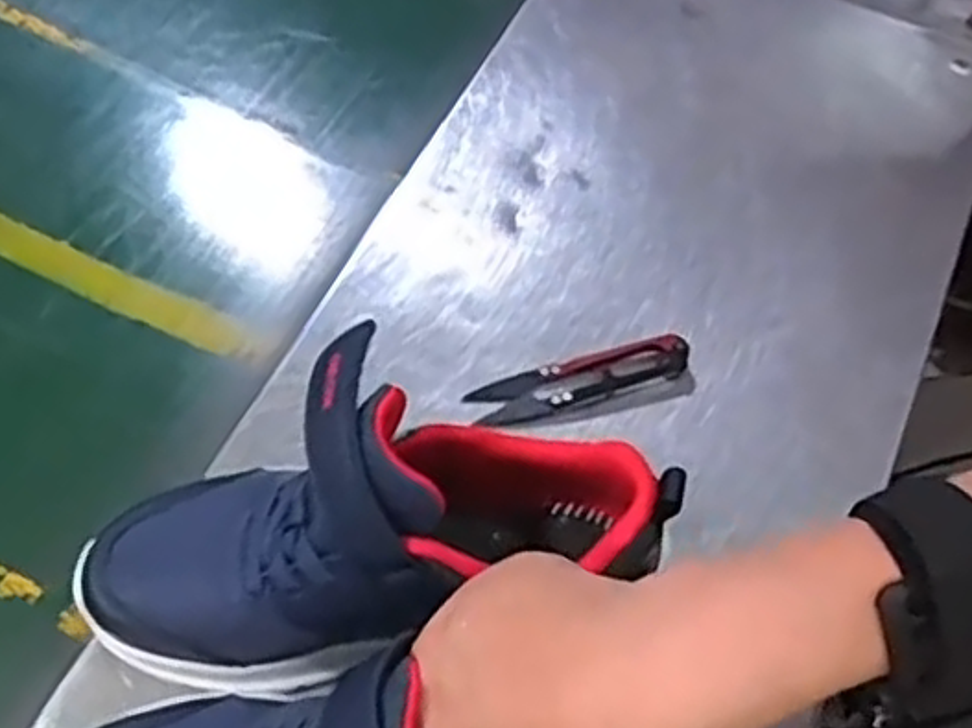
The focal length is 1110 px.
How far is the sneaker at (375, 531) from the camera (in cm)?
39.2
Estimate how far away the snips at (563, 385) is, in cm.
51.0
